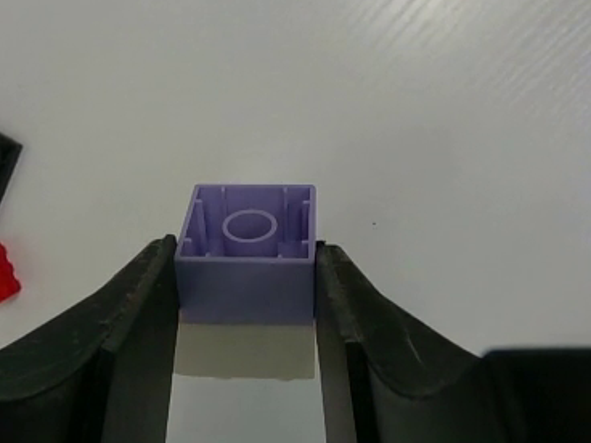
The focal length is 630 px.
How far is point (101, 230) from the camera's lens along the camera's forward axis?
0.255 meters

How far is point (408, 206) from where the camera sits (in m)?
0.236

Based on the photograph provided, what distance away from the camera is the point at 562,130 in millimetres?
222

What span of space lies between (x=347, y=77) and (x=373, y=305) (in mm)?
143

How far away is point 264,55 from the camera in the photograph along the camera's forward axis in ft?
0.759

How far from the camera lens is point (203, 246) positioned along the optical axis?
0.508 feet

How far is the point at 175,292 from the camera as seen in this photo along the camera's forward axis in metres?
0.137

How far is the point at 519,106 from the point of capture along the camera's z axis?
223 millimetres

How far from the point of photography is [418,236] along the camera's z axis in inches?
9.35

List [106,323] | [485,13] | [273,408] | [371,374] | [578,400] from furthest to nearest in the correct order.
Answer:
[273,408] → [485,13] → [106,323] → [371,374] → [578,400]

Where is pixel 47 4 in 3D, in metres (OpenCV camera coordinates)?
(-0.098, -0.085, 0.238)

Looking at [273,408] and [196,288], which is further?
[273,408]

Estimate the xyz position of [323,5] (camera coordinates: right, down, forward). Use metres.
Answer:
(0.010, -0.079, 0.224)

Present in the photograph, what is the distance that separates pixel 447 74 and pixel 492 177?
0.041 m

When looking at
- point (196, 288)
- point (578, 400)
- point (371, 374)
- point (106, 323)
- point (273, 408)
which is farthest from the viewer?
point (273, 408)

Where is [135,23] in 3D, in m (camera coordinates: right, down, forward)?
(-0.061, -0.076, 0.235)

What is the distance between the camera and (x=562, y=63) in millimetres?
217

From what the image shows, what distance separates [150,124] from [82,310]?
15.4 cm

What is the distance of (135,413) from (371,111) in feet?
0.517

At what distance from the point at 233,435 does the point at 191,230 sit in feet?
0.472

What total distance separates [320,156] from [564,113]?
88mm

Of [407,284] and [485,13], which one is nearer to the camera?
[485,13]
